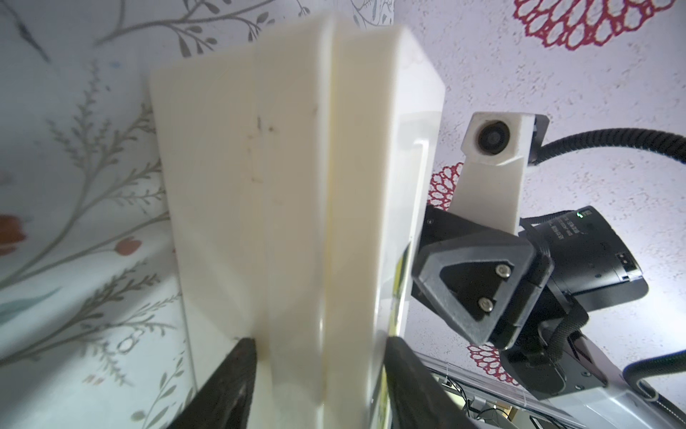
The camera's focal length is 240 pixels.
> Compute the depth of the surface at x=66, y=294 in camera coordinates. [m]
0.07 m or so.
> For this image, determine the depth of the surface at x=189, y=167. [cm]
It's roughly 8 cm from the lens.
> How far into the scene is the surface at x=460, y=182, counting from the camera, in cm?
It's about 17 cm away.
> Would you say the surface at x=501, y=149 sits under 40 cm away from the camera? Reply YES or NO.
YES
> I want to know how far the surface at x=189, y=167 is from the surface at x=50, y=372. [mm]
They're about 72 mm apart.
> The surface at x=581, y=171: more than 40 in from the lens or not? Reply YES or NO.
NO
